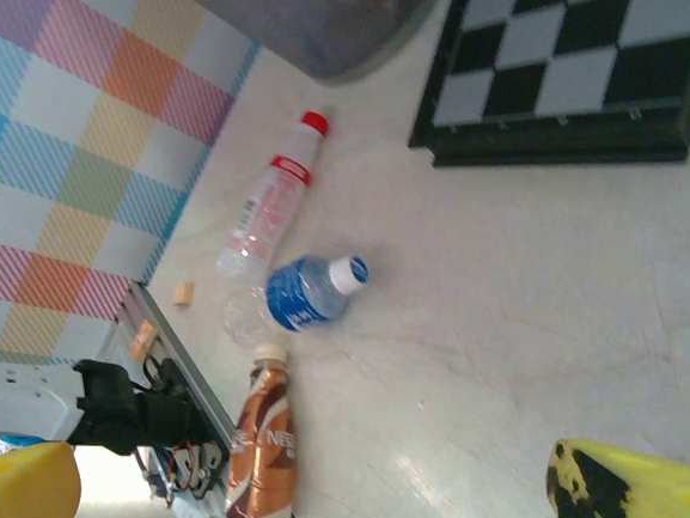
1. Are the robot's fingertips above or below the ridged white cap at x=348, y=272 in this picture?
below
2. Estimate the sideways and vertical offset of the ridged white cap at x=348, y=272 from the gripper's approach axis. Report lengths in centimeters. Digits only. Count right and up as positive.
(3.4, -8.9)
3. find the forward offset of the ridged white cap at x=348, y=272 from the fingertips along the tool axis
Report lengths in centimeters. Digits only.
29.1
